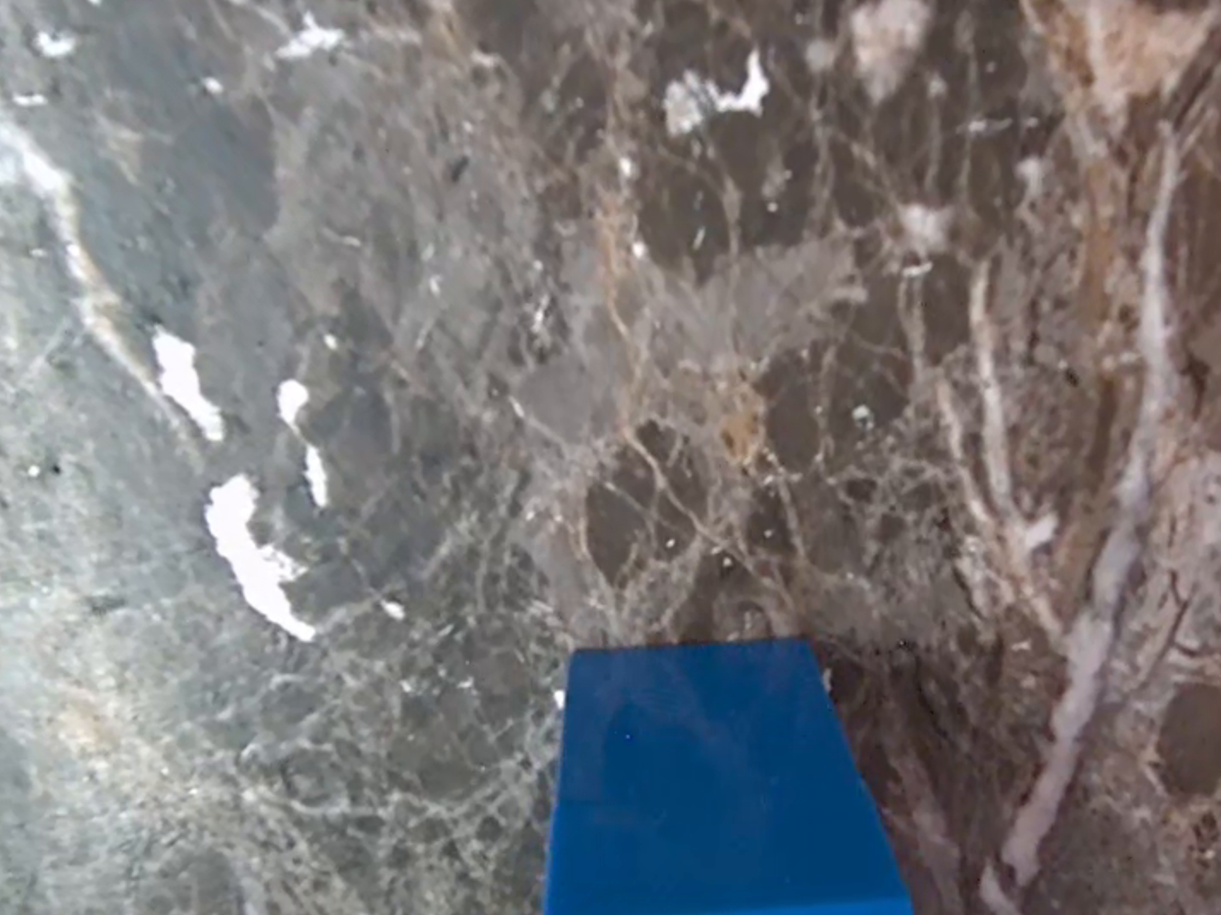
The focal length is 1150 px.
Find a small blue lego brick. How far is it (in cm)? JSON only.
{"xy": [721, 867], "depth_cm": 10.3}
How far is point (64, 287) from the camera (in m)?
0.13
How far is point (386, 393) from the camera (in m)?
0.14
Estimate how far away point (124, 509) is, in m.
0.14
